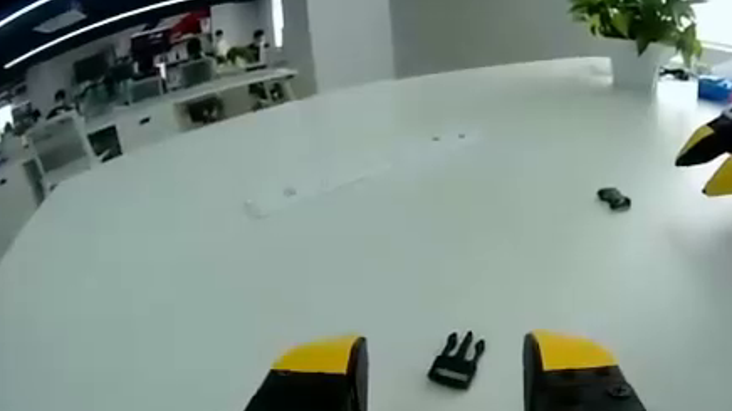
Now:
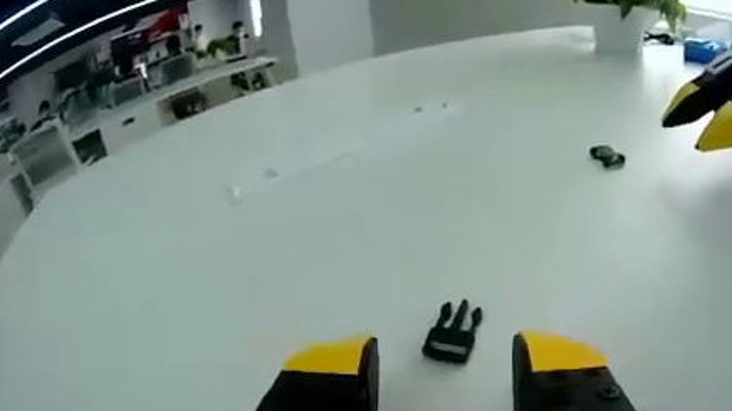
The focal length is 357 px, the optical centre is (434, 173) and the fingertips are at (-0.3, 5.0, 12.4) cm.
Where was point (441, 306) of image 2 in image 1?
[447, 336]
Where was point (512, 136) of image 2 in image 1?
[526, 171]
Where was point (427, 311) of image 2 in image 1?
[434, 340]
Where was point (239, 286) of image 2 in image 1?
[252, 300]
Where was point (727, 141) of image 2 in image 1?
out of view
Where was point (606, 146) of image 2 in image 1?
[614, 189]
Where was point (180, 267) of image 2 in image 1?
[194, 277]
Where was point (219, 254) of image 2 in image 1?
[233, 267]
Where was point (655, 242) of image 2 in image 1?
[662, 279]
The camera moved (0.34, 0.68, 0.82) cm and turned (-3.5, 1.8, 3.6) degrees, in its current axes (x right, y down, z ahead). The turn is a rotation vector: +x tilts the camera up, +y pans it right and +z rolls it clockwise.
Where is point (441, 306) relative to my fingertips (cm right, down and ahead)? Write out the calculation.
In image 1: (447, 336)
Lens distortion: small
Corrected for the turn = (447, 336) rotated by (3.5, -1.8, -3.6) degrees = (445, 309)
Disparity in x = 445 - 441 = 4 px, too small to triangulate
Depth by eye ≈ 16.2 cm
Right of the camera ≈ 0.3 cm
Down from the camera ≈ 6.3 cm
Offset = (right, down, depth) - fingertips = (0.3, 6.3, 16.2) - (-0.3, 5.0, 12.4) = (0.6, 1.3, 3.8) cm
Between the fingers? no
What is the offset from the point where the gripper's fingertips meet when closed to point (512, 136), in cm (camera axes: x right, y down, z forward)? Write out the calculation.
In image 1: (526, 171)
Lens distortion: small
Corrected for the turn = (526, 171) rotated by (3.5, -1.8, -3.6) degrees = (513, 144)
Disparity in y = 144 - 136 = 8 px, too small to triangulate
Depth by eye ≈ 33.9 cm
Right of the camera ≈ 7.6 cm
Down from the camera ≈ -3.6 cm
Offset = (right, down, depth) - fingertips = (7.6, -3.6, 33.9) - (-0.3, 5.0, 12.4) = (7.9, -8.6, 21.5) cm
Between the fingers? no
